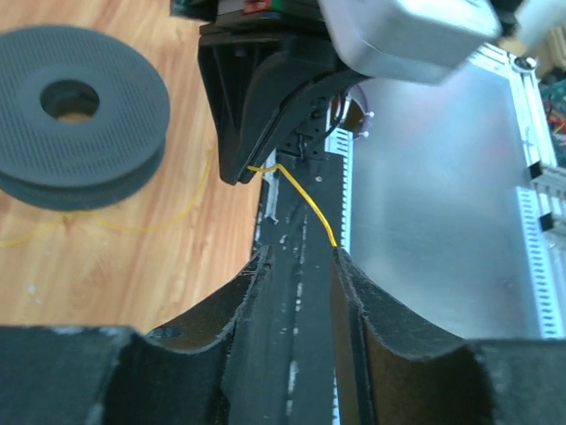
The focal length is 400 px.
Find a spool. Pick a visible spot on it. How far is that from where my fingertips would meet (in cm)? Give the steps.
Where the fingertips would meet: pixel (301, 253), depth ≈ 14.9 cm
Spool: pixel (59, 100), depth ≈ 44.2 cm
Ahead = object depth − fingertip depth = 44.2 − 14.9 = 29.3 cm
Right of the fingertips ≈ -27.2 cm
Down from the fingertips ≈ -13.5 cm
Distance = √(ahead² + right² + down²) = √(29.3² + (-27.2)² + (-13.5)²) = 42.2 cm
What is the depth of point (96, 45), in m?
0.449
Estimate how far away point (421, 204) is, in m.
0.626
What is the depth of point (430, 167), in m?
0.667
